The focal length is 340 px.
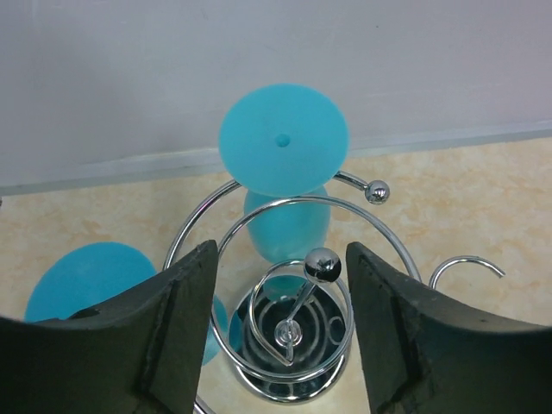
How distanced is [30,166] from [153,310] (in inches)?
20.23

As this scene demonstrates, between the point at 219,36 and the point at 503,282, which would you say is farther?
the point at 503,282

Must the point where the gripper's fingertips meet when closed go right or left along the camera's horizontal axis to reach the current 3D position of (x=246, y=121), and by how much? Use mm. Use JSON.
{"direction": "left", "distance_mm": 21}

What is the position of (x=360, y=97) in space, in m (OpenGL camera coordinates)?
(0.100, 0.139, -0.422)

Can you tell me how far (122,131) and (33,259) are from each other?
0.202 m

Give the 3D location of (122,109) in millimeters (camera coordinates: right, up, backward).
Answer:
(-186, 116, -393)

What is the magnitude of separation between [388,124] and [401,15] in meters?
0.175

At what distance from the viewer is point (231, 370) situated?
1.237 feet

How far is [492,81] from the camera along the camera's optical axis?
0.417 m

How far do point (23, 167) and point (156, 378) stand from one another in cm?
52.4

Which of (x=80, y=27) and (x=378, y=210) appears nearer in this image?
(x=80, y=27)

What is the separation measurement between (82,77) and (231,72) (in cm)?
15.3

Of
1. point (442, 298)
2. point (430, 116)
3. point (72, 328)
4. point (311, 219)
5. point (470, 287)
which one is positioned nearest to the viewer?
point (72, 328)

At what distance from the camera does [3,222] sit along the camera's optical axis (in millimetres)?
452

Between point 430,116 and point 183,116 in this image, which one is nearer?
point 183,116

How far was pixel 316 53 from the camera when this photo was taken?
1.154 ft

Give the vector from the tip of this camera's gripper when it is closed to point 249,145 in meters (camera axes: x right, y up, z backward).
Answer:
(-0.018, 0.054, -0.041)

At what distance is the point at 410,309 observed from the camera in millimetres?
76

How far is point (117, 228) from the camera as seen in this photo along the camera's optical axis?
448mm

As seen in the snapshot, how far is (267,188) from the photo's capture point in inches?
7.07

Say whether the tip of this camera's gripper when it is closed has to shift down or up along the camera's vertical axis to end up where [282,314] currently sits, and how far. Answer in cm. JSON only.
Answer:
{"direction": "down", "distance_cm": 10.2}

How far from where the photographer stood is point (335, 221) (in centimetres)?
45.0

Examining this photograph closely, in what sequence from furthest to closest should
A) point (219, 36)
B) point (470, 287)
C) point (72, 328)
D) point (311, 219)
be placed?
point (470, 287), point (219, 36), point (311, 219), point (72, 328)

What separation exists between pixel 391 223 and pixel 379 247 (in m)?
0.037

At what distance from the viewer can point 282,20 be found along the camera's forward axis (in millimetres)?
312

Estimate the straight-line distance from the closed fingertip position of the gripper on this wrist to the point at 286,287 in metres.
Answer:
0.260

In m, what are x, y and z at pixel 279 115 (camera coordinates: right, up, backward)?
(-0.001, 0.054, -0.196)
